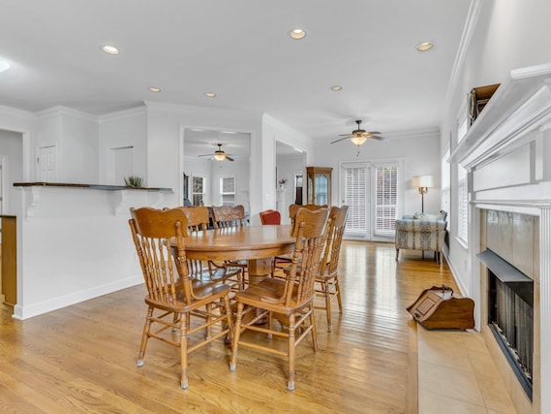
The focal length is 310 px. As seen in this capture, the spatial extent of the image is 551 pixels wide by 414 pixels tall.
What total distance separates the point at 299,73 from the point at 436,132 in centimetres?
460

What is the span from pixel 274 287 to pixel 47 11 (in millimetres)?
2830

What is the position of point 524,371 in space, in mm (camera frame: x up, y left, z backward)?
(-792, -1197, -1474)

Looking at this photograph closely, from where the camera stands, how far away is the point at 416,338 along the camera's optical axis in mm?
2306

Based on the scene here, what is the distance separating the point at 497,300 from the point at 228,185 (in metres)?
9.74

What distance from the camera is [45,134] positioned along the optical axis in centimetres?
516

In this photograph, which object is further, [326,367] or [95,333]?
[95,333]

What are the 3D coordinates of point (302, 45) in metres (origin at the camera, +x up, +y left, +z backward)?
(1.60, -0.27, -3.03)

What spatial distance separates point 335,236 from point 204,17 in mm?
2142

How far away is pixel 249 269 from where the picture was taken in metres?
2.40

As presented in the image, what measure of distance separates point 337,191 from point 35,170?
21.0 feet

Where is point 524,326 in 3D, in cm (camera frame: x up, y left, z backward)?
(-58, -122, -150)

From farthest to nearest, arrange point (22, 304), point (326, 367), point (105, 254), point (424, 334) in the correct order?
1. point (105, 254)
2. point (22, 304)
3. point (424, 334)
4. point (326, 367)

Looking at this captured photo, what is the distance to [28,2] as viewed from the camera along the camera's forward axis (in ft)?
7.71

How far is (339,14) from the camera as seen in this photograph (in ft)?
8.25

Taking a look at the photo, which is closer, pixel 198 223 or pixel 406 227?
pixel 198 223

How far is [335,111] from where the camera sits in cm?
531

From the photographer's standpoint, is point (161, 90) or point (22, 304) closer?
point (22, 304)

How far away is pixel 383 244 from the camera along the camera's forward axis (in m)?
7.15

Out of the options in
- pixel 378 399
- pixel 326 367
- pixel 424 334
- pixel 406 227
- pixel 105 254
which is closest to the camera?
pixel 378 399

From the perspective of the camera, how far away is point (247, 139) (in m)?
7.41

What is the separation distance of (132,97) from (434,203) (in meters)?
6.40

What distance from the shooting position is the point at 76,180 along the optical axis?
5089 millimetres
